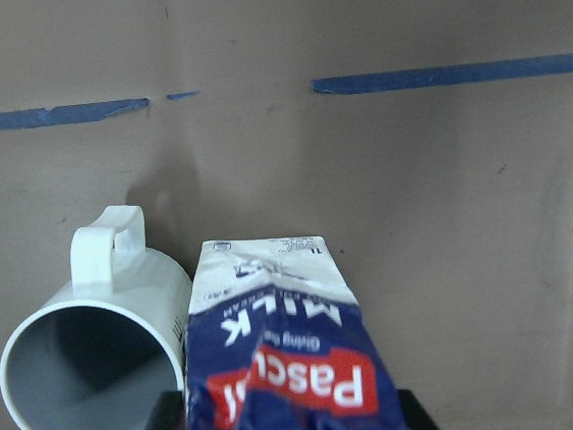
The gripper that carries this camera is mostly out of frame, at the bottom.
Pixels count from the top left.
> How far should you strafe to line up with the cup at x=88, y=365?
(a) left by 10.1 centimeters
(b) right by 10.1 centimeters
(a) left by 10.1 centimeters
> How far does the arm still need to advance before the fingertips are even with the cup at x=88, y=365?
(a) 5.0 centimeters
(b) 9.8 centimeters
(b) 9.8 centimeters
